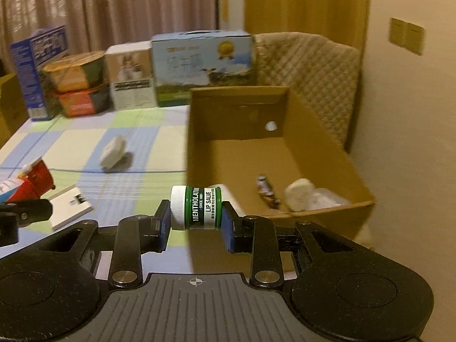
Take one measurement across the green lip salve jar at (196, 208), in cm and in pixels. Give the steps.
True span ≈ 2.4 cm
Edge pixels: (196, 187), (196, 228)
Span in the image = 228 − 187 = 41 px
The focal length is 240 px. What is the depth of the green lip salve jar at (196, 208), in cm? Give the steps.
Depth = focal length × true span ÷ span in the image = 240 × 2.4 ÷ 41 = 14.0 cm
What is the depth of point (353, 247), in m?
0.064
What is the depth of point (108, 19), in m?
1.380
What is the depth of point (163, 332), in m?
0.039
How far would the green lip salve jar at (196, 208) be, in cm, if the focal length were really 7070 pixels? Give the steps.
Depth = focal length × true span ÷ span in the image = 7070 × 2.4 ÷ 41 = 413.9 cm
